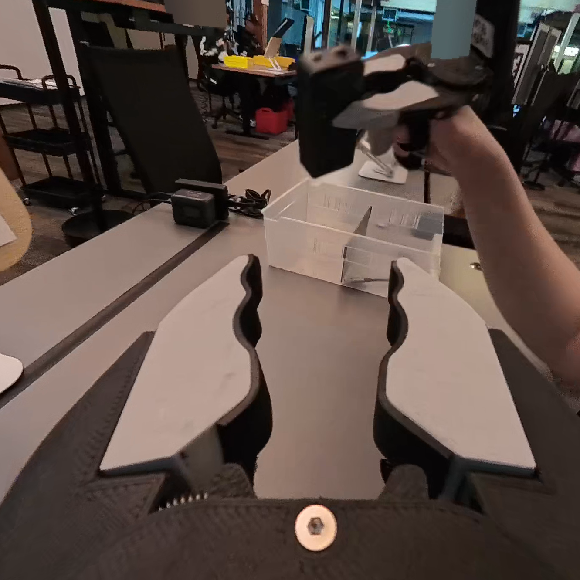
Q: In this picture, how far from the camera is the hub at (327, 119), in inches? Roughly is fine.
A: 12 inches
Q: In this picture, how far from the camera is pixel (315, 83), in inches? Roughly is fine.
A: 11 inches
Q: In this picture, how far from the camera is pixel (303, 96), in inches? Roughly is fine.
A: 11 inches
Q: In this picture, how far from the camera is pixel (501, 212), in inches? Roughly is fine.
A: 13 inches
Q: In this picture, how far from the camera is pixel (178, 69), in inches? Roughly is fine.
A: 44 inches
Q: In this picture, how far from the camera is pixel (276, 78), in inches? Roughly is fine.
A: 165 inches
